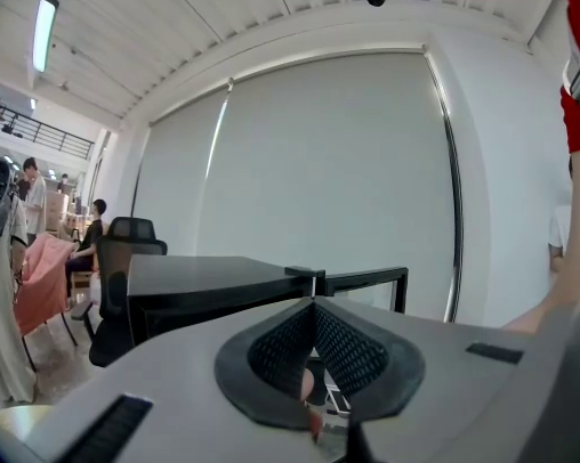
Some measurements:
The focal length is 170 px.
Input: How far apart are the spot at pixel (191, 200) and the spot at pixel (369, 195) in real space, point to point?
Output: approximately 1412 millimeters
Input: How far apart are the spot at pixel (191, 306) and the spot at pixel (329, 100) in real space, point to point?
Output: approximately 1280 millimeters
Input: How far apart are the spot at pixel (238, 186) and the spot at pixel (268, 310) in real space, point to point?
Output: approximately 1211 millimeters
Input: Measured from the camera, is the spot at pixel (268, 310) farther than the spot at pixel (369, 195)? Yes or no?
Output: no
